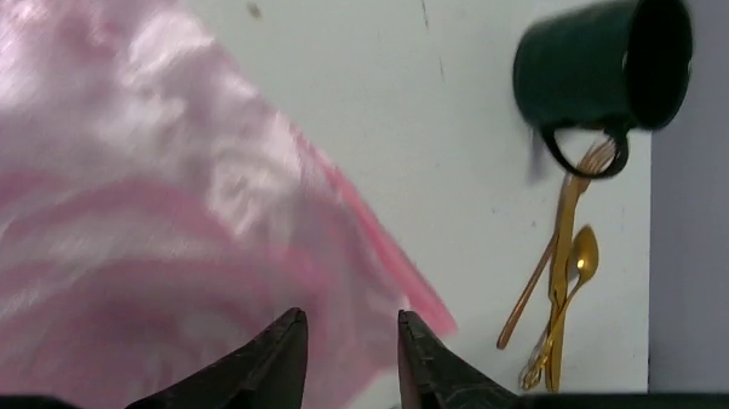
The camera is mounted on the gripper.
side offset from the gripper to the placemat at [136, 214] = 4.1 inches to the left.
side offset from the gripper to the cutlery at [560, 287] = 7.0 inches to the right.
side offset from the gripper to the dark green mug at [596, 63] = 5.8 inches to the right.
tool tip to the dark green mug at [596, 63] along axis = 8.2 inches.
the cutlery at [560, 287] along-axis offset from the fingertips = 7.0 inches.
